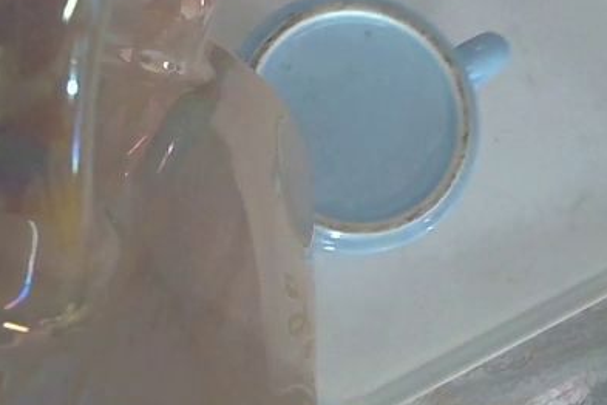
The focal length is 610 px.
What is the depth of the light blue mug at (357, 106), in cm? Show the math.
Real size ≈ 9.6 cm
Endpoints: (318, 232), (391, 0)
Size in the image = √((391 - 318)² + (232 - 0)²) = 243 px
Distance from the camera = focal length × real size / size in the image = 610 × 9.6 / 243 = 24.1 cm
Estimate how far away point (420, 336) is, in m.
0.312
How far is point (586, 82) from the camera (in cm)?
33.5
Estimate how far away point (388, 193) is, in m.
0.229
